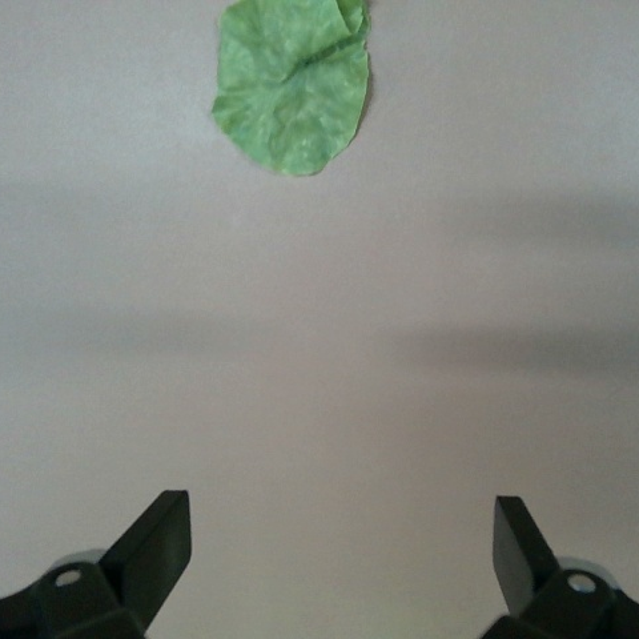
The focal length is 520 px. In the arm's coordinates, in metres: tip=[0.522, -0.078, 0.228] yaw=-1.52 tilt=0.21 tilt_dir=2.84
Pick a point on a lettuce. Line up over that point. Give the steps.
Lettuce: pixel (293, 89)
Going straight down, the gripper lands at: (383, 320)
Error right in the image ≈ -0.056 m
Error up in the image ≈ 0.160 m
Image right, in the arm's axes = (cos(yaw), sin(yaw)) = (cos(-1.52), sin(-1.52)) = (0.051, -0.999)
Image up, in the arm's axes = (-sin(yaw), cos(yaw)) = (0.999, 0.051)
Move = error right * image right + error up * image up = -0.056 * (0.051, -0.999) + 0.160 * (0.999, 0.051) = (0.157, 0.064) m
Target = tip + move = (0.522, -0.078) + (0.157, 0.064) = (0.679, -0.014) m
Distance to move = sqrt(0.157^2 + 0.064^2) = 0.170 m
Already lined up (within 0.02 m)? 0.170 >= 0.02, so no
